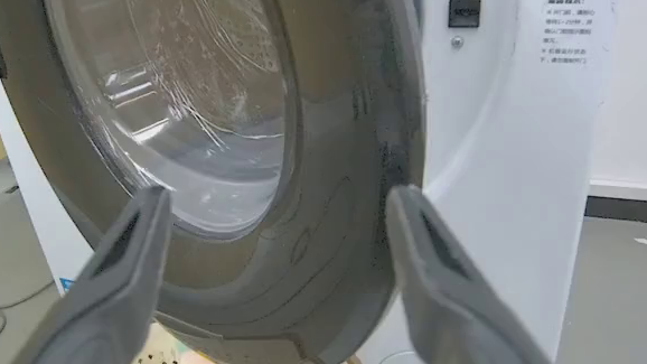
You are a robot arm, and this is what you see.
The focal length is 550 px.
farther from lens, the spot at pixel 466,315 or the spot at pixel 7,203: The spot at pixel 7,203.
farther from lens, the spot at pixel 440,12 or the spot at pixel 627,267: The spot at pixel 627,267.
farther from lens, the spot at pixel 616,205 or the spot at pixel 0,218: The spot at pixel 0,218.
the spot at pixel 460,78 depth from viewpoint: 44.6cm.
